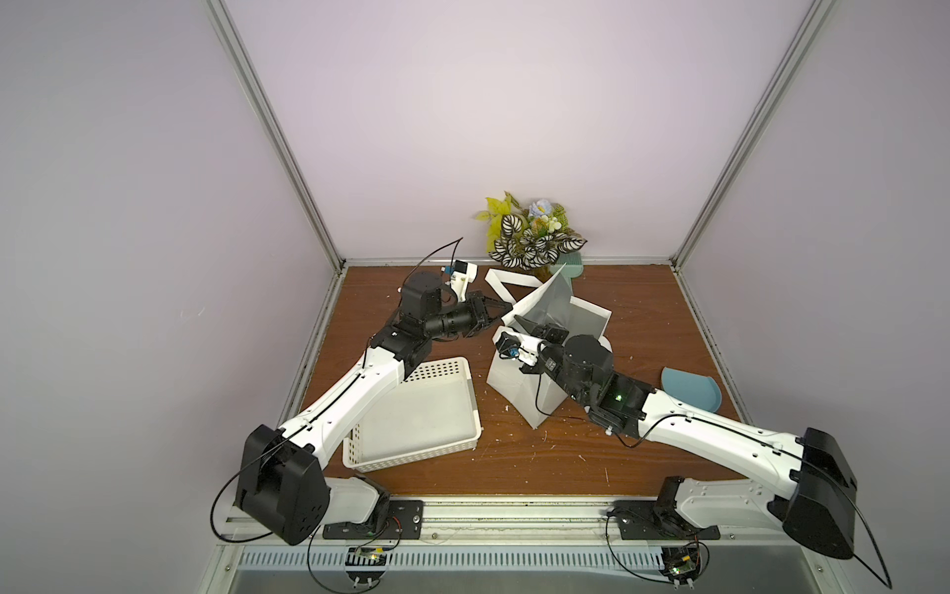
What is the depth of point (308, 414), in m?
0.461
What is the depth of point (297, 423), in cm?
44.6
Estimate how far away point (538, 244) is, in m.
0.917
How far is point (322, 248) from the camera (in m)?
1.179
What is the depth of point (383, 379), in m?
0.523
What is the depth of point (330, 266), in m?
1.249
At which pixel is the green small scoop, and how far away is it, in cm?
(572, 267), 121.2 cm
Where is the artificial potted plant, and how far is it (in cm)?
(533, 237), 94.7 cm
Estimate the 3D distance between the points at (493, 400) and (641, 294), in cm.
59.6
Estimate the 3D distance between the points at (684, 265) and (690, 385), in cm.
48.1
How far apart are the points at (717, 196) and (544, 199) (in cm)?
50.3
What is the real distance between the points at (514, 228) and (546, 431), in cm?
52.1
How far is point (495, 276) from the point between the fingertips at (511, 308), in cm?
8.2
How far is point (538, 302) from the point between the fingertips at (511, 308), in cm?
8.7
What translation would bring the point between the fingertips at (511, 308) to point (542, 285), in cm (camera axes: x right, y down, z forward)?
6.9, -4.7, 4.6
